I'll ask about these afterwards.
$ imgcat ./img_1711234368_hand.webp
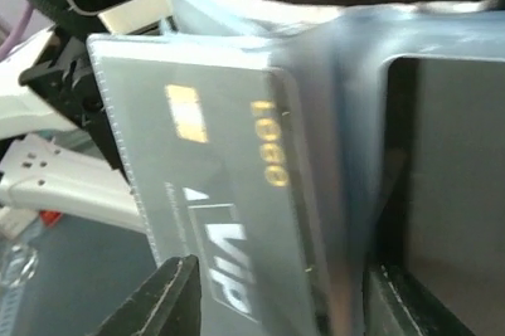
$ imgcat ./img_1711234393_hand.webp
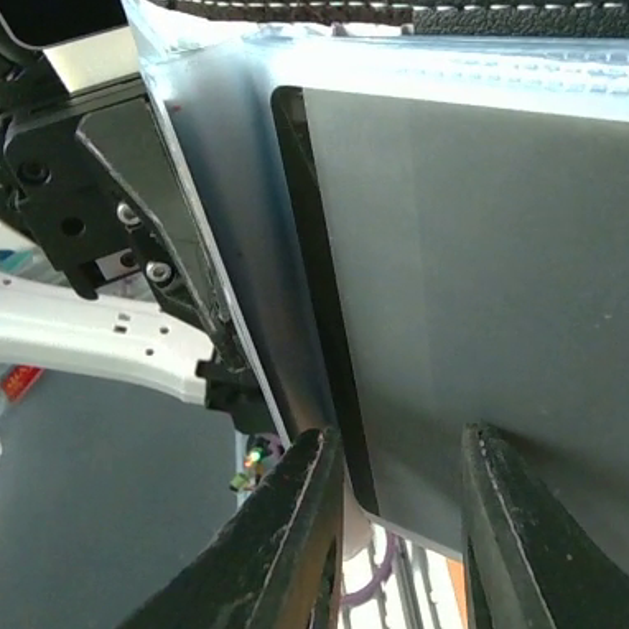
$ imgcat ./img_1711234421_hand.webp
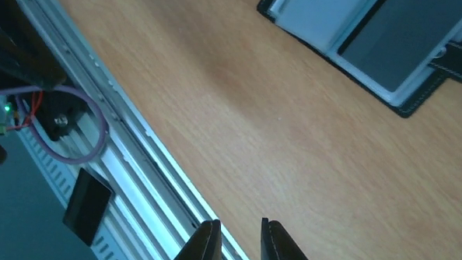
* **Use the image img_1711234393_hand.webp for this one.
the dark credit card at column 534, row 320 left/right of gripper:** right
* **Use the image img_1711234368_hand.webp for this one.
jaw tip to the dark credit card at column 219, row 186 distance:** 2.2 cm
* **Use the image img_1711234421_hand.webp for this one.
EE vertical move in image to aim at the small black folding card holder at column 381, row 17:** up
